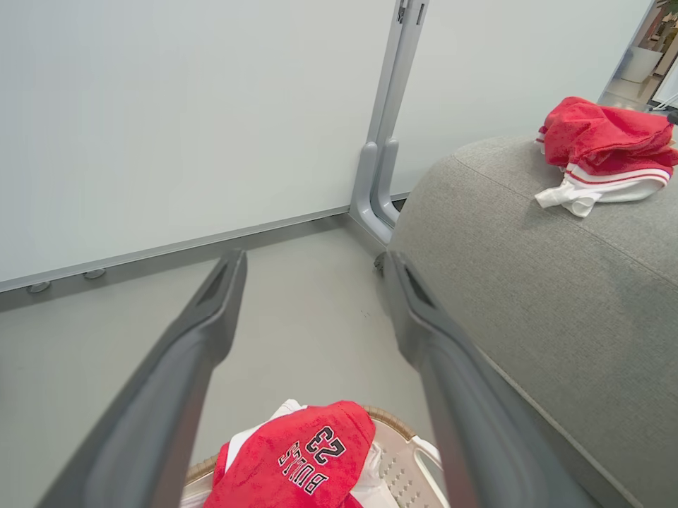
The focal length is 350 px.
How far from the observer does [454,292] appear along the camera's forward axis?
1.698 feet

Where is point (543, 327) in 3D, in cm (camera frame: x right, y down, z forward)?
(23.8, 8.5, 42.5)

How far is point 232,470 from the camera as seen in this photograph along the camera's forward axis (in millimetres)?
296

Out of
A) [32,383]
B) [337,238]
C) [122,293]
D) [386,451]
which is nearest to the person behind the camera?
[386,451]

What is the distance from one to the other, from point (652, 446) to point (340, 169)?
2.051 feet

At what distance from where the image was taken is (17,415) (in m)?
0.413

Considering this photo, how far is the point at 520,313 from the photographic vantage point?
444mm

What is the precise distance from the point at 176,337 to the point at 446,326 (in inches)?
2.33

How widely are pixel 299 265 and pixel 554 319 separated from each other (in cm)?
46.8

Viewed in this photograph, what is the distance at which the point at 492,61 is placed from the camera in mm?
816

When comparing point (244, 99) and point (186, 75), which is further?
point (244, 99)

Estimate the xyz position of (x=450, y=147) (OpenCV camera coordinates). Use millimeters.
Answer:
(294, -282, 929)

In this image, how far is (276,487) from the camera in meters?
0.326

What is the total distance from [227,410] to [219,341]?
470mm

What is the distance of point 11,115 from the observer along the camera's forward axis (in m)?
0.370

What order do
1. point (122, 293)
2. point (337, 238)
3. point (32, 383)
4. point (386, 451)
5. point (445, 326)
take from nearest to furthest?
point (445, 326) < point (386, 451) < point (32, 383) < point (122, 293) < point (337, 238)

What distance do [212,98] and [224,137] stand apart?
2.63 inches

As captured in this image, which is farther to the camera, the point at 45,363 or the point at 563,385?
the point at 45,363

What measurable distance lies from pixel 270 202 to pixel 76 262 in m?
0.362

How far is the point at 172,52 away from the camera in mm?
437

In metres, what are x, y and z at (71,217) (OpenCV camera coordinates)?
(-0.411, -0.056, 0.484)

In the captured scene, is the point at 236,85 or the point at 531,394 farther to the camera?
the point at 236,85

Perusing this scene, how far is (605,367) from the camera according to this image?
15.08 inches
